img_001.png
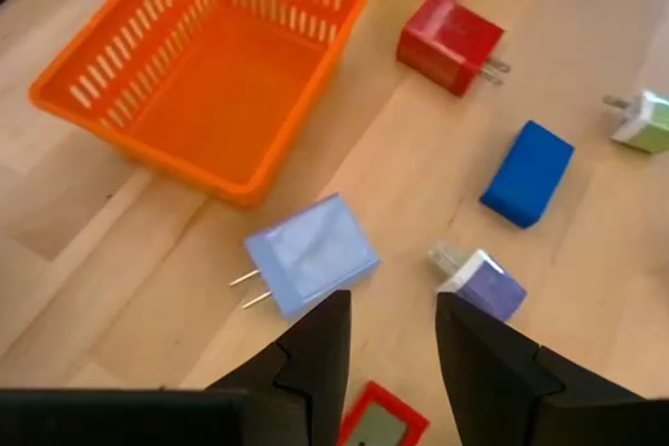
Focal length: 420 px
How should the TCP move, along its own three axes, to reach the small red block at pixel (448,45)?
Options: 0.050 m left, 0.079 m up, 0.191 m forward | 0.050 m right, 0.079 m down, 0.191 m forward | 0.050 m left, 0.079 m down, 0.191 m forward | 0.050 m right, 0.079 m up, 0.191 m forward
0.050 m right, 0.079 m up, 0.191 m forward

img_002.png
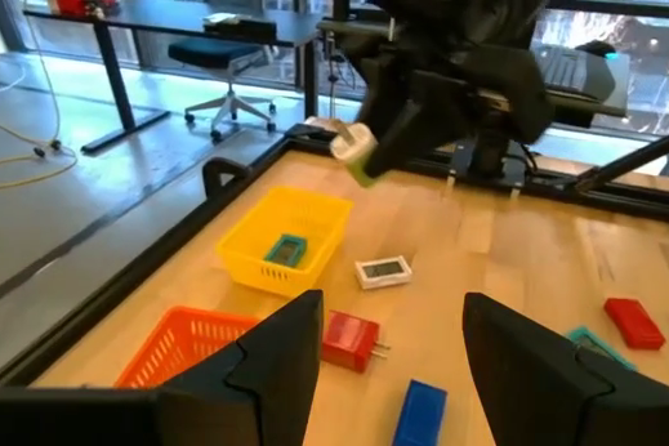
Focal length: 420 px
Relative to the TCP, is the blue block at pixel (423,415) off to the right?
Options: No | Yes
Yes

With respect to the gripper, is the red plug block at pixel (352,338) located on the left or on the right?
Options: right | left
left

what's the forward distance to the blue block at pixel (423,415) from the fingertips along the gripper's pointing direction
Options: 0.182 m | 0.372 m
0.182 m

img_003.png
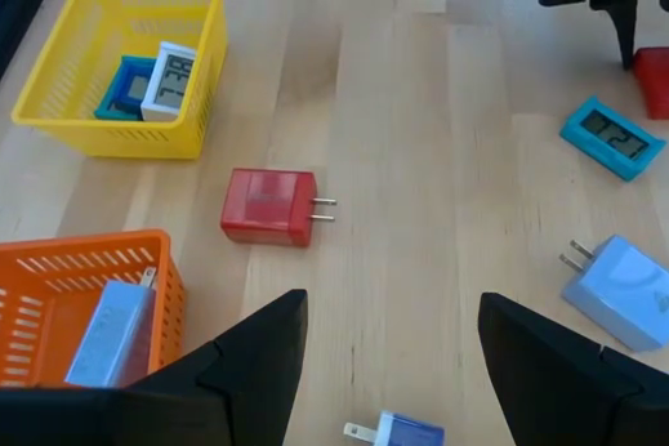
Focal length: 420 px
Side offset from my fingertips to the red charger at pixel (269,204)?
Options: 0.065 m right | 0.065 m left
0.065 m left

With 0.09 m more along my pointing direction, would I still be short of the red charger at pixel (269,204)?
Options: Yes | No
Yes

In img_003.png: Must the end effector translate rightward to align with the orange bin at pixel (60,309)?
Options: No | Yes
No

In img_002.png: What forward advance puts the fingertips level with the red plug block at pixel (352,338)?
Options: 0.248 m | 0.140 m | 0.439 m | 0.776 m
0.248 m

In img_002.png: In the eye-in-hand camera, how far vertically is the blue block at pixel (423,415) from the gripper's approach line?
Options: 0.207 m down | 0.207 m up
0.207 m down

